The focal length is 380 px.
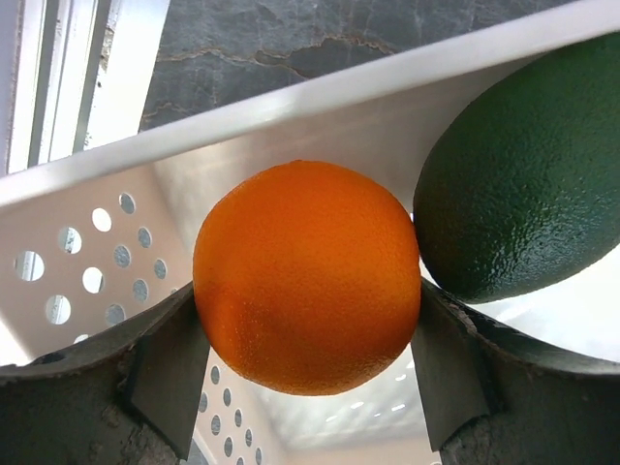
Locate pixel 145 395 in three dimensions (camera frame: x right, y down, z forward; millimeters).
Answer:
(-38, 37, 84)

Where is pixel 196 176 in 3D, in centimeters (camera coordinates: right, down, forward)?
(-4.9, -2.3, 15.6)

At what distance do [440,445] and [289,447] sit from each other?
145mm

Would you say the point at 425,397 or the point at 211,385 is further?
the point at 211,385

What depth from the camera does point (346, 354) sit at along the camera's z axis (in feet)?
0.35

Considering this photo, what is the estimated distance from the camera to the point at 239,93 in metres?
0.14

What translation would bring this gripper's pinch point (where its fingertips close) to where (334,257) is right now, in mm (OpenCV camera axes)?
(7, -12, -47)

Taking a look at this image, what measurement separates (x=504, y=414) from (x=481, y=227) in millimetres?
48

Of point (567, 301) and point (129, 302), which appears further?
point (567, 301)

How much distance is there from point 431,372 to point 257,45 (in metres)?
0.13

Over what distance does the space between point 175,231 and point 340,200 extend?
0.09 metres

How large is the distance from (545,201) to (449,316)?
0.04 meters

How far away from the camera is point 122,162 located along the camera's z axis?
7.2 centimetres

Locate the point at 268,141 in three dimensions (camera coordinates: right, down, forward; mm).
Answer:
(-18, -35, 148)

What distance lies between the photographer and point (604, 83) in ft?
0.28

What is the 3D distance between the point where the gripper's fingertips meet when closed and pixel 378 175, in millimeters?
50

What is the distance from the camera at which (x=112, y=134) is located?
0.508ft

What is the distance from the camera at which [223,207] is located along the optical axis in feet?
0.37

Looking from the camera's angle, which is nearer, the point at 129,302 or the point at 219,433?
the point at 129,302

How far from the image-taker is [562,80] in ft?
0.29

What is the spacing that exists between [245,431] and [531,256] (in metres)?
0.16

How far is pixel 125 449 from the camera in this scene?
3.02 inches

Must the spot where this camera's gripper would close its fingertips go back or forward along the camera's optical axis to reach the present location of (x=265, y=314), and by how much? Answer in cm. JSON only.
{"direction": "back", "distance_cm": 4.4}

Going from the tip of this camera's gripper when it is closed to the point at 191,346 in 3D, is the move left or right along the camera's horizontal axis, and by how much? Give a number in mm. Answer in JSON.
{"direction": "left", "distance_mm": 36}

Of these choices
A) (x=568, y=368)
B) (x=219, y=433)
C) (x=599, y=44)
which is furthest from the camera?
(x=219, y=433)

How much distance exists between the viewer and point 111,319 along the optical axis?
0.12 m

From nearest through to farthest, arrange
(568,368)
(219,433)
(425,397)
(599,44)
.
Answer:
(568,368) < (599,44) < (425,397) < (219,433)
